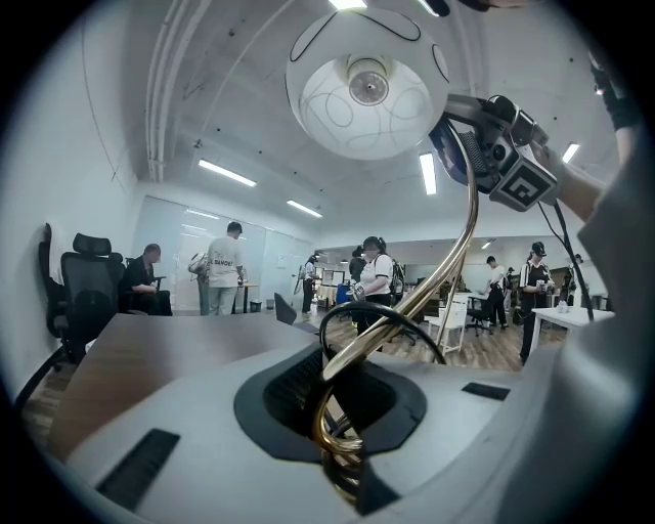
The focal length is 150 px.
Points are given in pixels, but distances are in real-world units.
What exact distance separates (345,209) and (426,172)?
3.236m

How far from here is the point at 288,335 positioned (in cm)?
62.4

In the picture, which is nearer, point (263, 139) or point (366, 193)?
point (263, 139)

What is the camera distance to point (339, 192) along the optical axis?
4474 mm

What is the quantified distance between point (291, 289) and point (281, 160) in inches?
147.32

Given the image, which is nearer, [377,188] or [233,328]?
[233,328]

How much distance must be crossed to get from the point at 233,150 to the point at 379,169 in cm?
324.5

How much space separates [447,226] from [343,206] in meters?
3.296

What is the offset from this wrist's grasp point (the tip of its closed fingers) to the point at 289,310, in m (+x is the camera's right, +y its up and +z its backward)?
(-0.369, -0.399, -1.297)

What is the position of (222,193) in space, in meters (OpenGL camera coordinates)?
(-2.629, 1.744, -3.258)

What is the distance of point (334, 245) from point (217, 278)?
4047mm

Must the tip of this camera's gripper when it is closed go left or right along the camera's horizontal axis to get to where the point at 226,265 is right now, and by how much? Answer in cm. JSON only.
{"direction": "left", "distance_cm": 122.8}

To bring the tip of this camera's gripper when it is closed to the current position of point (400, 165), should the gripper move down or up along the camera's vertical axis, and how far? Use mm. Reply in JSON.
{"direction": "up", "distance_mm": 2256}

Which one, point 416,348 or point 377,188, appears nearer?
point 416,348

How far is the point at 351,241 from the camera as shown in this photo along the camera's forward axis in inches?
192.91

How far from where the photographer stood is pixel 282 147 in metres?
2.781

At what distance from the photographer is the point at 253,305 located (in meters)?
3.312

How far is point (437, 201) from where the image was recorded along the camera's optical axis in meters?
3.429

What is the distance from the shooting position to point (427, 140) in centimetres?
210.3

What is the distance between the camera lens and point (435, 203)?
11.359 feet

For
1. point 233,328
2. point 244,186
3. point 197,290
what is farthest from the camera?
point 244,186

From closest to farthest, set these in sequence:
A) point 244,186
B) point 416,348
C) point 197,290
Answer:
point 416,348 < point 197,290 < point 244,186

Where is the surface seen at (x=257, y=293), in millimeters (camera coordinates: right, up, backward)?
(-1926, -833, -4007)

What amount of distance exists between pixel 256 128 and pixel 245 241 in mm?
2660

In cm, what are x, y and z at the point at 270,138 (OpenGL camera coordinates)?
(-113.6, 251.0, -250.7)

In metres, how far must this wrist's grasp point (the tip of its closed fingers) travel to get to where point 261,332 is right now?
0.638

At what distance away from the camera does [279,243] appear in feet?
15.313
